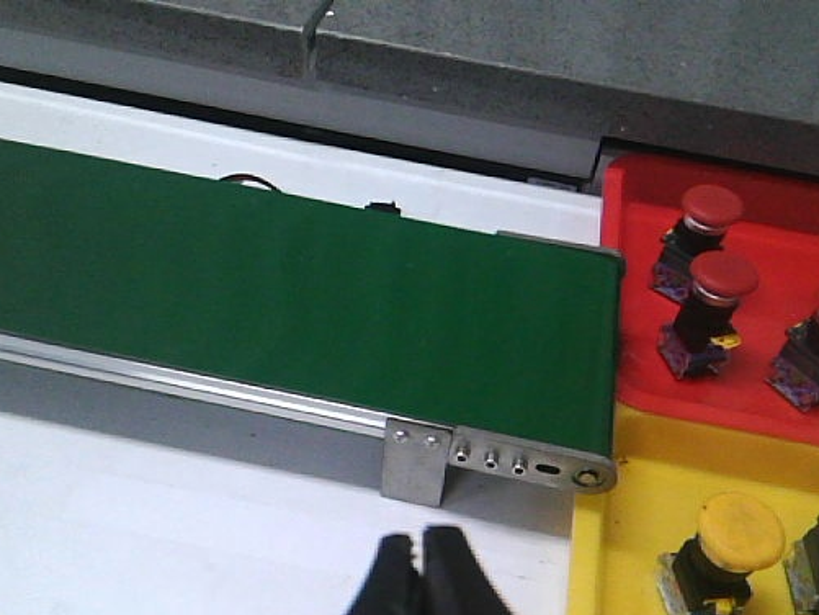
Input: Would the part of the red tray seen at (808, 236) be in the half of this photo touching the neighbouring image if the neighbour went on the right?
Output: Yes
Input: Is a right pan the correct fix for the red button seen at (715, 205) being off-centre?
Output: Yes
